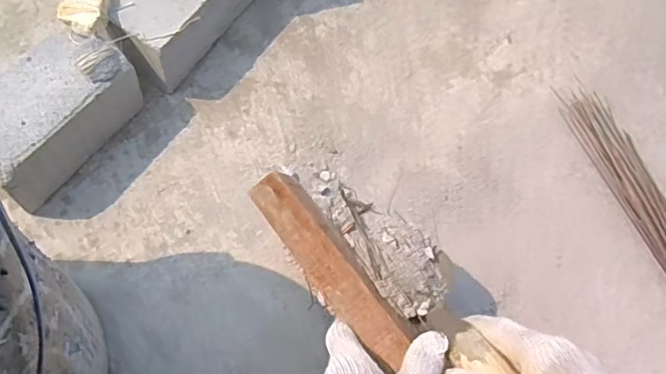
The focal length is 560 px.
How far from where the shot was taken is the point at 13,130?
0.535 m

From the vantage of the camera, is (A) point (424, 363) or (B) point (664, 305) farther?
(B) point (664, 305)

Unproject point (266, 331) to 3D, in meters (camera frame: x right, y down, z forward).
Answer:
(-0.074, 0.154, 0.596)

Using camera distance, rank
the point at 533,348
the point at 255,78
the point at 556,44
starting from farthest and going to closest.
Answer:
the point at 556,44 → the point at 255,78 → the point at 533,348

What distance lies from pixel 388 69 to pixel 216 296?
36.9 cm

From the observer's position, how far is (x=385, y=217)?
0.527m

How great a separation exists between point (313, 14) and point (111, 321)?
1.592ft

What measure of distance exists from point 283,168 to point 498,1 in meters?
0.398

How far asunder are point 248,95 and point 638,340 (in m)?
0.509

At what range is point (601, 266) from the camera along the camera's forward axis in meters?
0.676

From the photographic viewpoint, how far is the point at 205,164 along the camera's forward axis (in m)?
0.667

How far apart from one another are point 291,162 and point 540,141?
0.307 metres

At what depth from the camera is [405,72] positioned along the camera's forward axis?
751 mm

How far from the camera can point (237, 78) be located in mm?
719

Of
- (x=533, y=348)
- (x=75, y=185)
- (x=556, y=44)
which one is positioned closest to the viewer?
(x=533, y=348)

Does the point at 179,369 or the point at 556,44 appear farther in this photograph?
the point at 556,44

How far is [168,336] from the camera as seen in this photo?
584mm

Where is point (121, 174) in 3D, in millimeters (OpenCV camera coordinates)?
(-260, -15, 647)

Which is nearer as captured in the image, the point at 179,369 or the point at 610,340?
the point at 179,369

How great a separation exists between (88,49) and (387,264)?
385 millimetres

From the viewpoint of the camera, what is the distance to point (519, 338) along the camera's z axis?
0.433m

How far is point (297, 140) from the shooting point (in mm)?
696

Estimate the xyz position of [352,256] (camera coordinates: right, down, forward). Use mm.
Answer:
(14, 61, 504)
